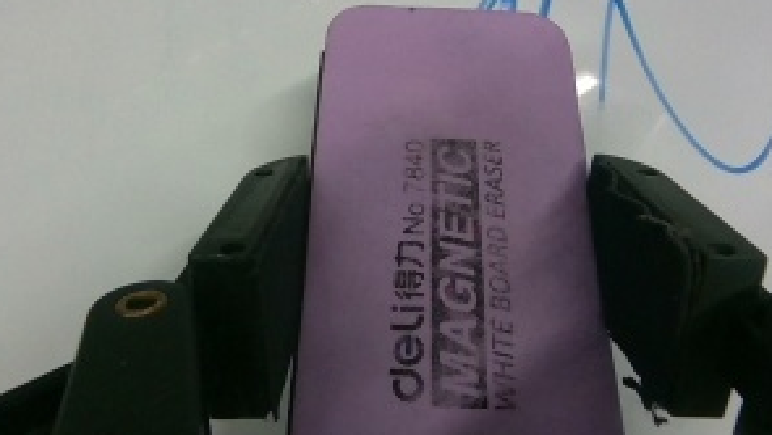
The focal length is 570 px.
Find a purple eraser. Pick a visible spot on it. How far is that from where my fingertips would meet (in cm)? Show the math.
Where the fingertips would meet: at (443, 219), depth ≈ 11.4 cm
Purple eraser: at (454, 399), depth ≈ 7.7 cm
Forward = object depth - fingertip depth = 7.7 - 11.4 = -3.7 cm
Right of the fingertips ≈ -0.2 cm
Down from the fingertips ≈ 2.2 cm
Total distance = √(forward² + right² + down²) = √((-3.7)² + (-0.2)² + 2.2²) = 4.3 cm
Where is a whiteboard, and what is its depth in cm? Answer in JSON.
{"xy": [61, 119], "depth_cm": 14.6}
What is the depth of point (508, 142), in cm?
9.4
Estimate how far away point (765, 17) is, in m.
0.152
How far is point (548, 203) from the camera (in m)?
0.090
